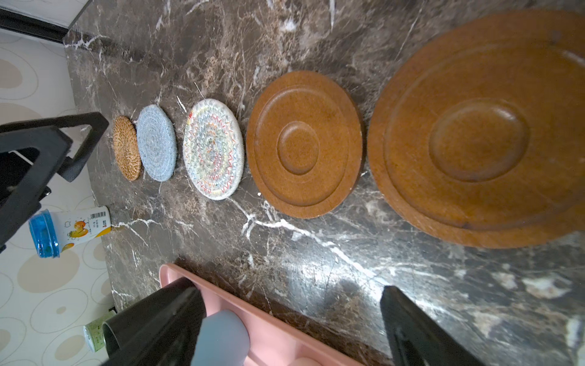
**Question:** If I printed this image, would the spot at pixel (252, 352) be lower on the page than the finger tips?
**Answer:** yes

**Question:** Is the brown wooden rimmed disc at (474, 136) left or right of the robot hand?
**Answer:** right

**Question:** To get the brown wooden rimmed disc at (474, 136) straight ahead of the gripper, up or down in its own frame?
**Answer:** up

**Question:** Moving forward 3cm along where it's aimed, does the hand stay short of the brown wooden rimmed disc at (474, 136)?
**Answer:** yes

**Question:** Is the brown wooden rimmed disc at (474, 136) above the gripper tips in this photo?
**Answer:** yes

